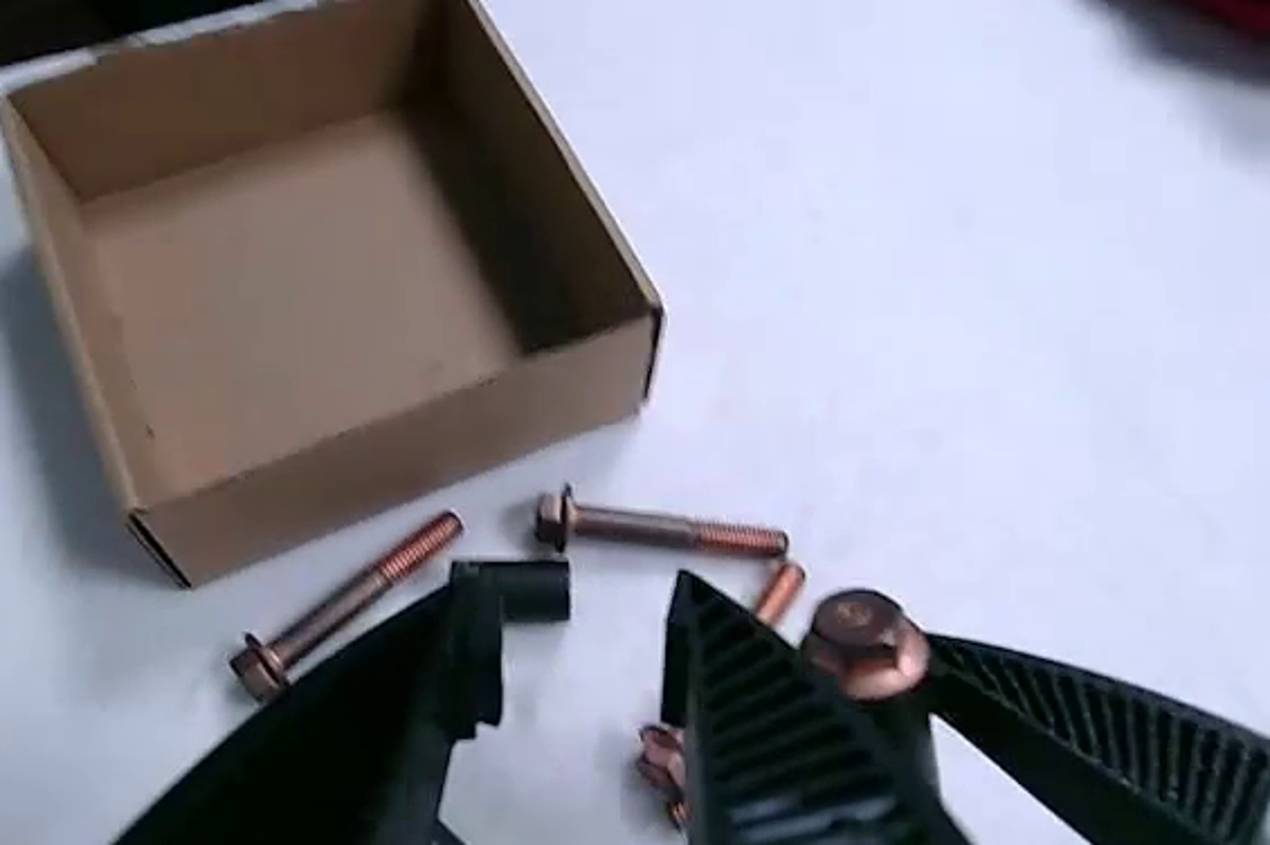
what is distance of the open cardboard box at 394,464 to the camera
Roughly 305 millimetres from the viewpoint.
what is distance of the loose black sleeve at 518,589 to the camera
Roughly 293 millimetres from the viewpoint.
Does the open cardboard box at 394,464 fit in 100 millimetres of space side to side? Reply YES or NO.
NO
